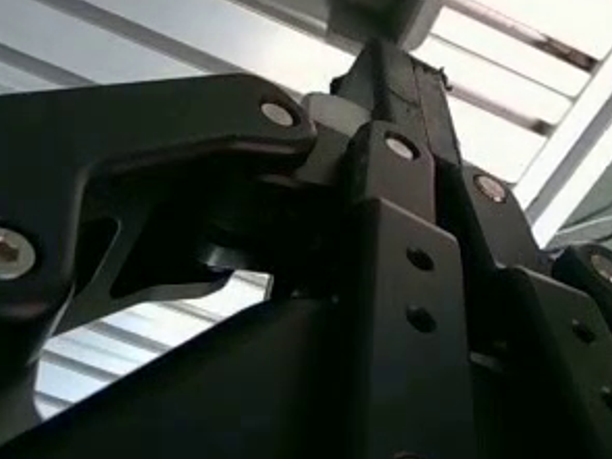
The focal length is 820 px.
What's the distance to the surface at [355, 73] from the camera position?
15.9 centimetres
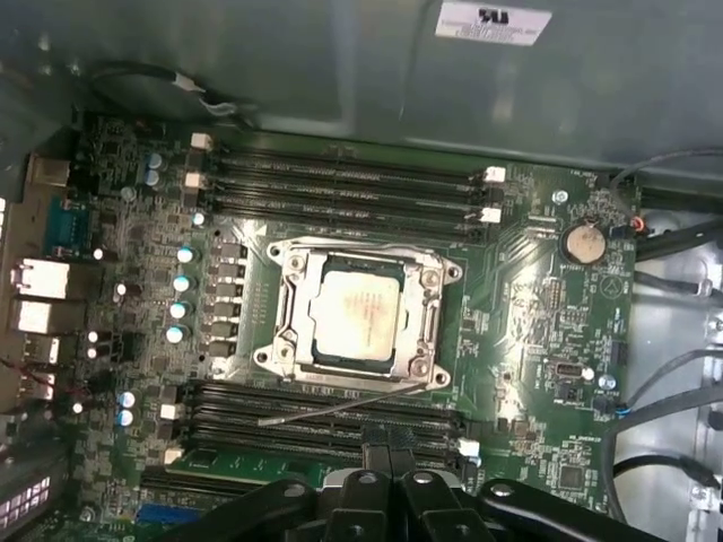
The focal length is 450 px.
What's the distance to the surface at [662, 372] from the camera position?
24.4 centimetres
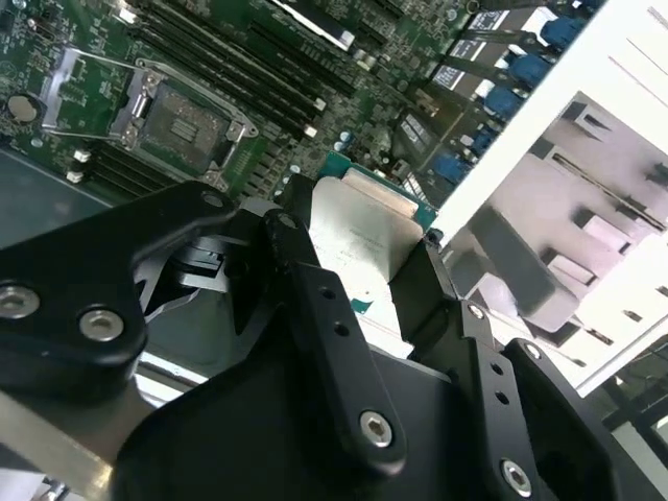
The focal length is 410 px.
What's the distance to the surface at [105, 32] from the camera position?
30.3 centimetres
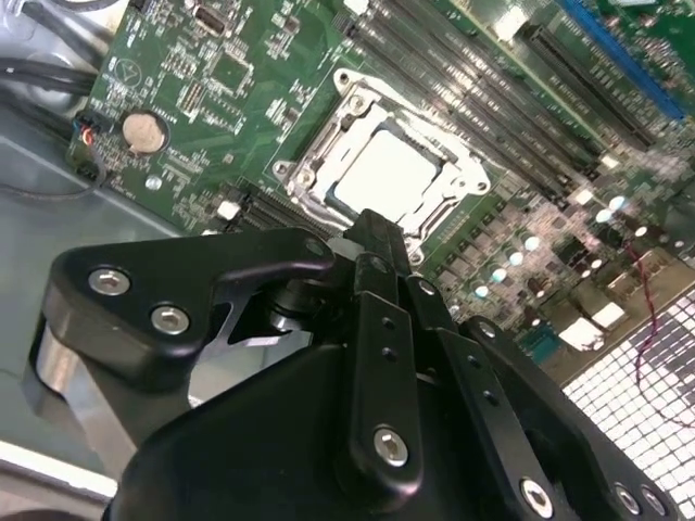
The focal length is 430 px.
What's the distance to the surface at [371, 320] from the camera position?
9.0 centimetres
